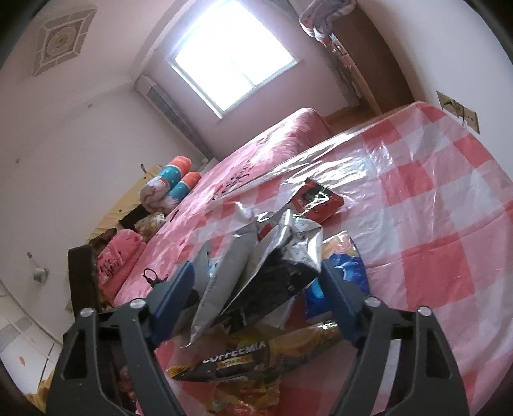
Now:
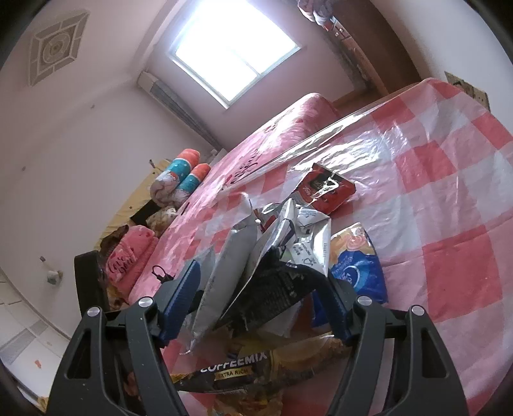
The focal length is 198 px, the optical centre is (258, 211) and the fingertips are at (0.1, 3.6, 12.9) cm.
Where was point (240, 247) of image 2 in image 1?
[241, 250]
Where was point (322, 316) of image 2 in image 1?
[314, 310]
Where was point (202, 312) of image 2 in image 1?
[204, 308]
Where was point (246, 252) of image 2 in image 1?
[246, 255]
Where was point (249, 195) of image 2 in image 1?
[244, 205]
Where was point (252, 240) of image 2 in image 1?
[252, 245]
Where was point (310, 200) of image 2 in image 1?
[303, 211]
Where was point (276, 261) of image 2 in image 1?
[279, 259]
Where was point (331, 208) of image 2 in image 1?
[322, 218]
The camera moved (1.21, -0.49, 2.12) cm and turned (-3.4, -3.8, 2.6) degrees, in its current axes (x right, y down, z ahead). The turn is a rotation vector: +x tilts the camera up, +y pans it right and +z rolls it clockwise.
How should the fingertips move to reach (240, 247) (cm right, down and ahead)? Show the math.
Same point in image 1: (241, 250)
Lens distortion: small
Corrected for the turn = (241, 250) rotated by (3.4, 3.8, -2.6) degrees = (256, 238)
Shift in x = 256 - 240 = 16 px
Pixels from centre = 256 - 258 = -2 px
Depth = (focal length * move right - pixels from centre * move ahead) / shift = (198 * 1.21 - (-2) * 2.12) / 16 = (239.58 - (-4.24)) / 16 = 243.82 / 16 = 15.2 cm
Right of the camera = (x - centre x) * depth / focal length = (240 - 258) * 15.2 / 198 = -1.4 cm
Down from the camera = (y - centre y) * depth / focal length = (247 - 211) * 15.2 / 198 = 2.8 cm
From the fingertips = (right, down, depth) - fingertips = (-1.4, 2.8, 15.2) - (0.1, 3.6, 12.9) = (-1.5, -0.8, 2.3) cm
If I closed now, would that point be between the fingertips? no
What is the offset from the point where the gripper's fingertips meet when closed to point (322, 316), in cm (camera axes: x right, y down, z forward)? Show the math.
Same point in image 1: (314, 310)
Lens distortion: too large to triangulate
Depth ~ 11.0 cm
Right of the camera ~ 4.1 cm
Down from the camera ~ 6.8 cm
From the fingertips = (right, down, depth) - fingertips = (4.1, 6.8, 11.0) - (0.1, 3.6, 12.9) = (4.0, 3.2, -1.9) cm
If I closed now, would that point be between the fingertips? no
